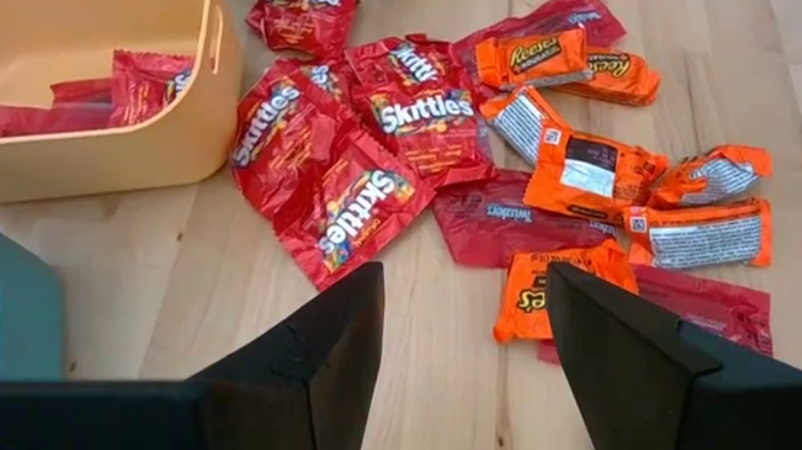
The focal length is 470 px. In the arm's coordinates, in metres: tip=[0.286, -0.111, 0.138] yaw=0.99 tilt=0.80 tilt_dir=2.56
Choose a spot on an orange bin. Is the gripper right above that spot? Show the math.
Orange bin: at (42, 34)
Going straight down, the gripper lands at: (449, 367)
Gap right in the picture ≈ -0.273 m
Gap up in the picture ≈ 0.212 m
Picture right, in the arm's axes = (cos(yaw), sin(yaw)) = (cos(0.99), sin(0.99)) = (0.549, 0.836)
Picture up, in the arm's axes = (-sin(yaw), cos(yaw)) = (-0.836, 0.549)
Move = gap right · picture right + gap up · picture up = -0.273 · (0.549, 0.836) + 0.212 · (-0.836, 0.549) = (-0.327, -0.112) m
Goal = tip + move = (0.286, -0.111) + (-0.327, -0.112) = (-0.041, -0.223) m
Length of the move = √((-0.327)² + (-0.112)²) = 0.346 m
Lined up (within 0.02 m)? 0.346 ≥ 0.02, so no
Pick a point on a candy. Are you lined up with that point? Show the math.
Candy: at (596, 172)
Going straight down, the gripper lands at: (449, 367)
Gap right in the picture ≈ 0.080 m
Gap up in the picture ≈ 0.097 m
Picture right, in the arm's axes = (cos(yaw), sin(yaw)) = (cos(0.99), sin(0.99)) = (0.549, 0.836)
Picture up, in the arm's axes = (-sin(yaw), cos(yaw)) = (-0.836, 0.549)
Move = gap right · picture right + gap up · picture up = 0.080 · (0.549, 0.836) + 0.097 · (-0.836, 0.549) = (-0.037, 0.120) m
Goal = tip + move = (0.286, -0.111) + (-0.037, 0.120) = (0.249, 0.009) m
Length of the move = √((-0.037)² + 0.120²) = 0.126 m
Lined up (within 0.02 m)? 0.126 ≥ 0.02, so no
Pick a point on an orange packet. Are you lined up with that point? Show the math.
Orange packet: at (683, 238)
Going straight down, the gripper lands at: (449, 367)
Gap right in the picture ≈ 0.123 m
Gap up in the picture ≈ 0.062 m
Picture right, in the arm's axes = (cos(yaw), sin(yaw)) = (cos(0.99), sin(0.99)) = (0.549, 0.836)
Picture up, in the arm's axes = (-sin(yaw), cos(yaw)) = (-0.836, 0.549)
Move = gap right · picture right + gap up · picture up = 0.123 · (0.549, 0.836) + 0.062 · (-0.836, 0.549) = (0.016, 0.137) m
Goal = tip + move = (0.286, -0.111) + (0.016, 0.137) = (0.302, 0.026) m
Length of the move = √(0.016² + 0.137²) = 0.138 m
Lined up (within 0.02 m)? 0.138 ≥ 0.02, so no
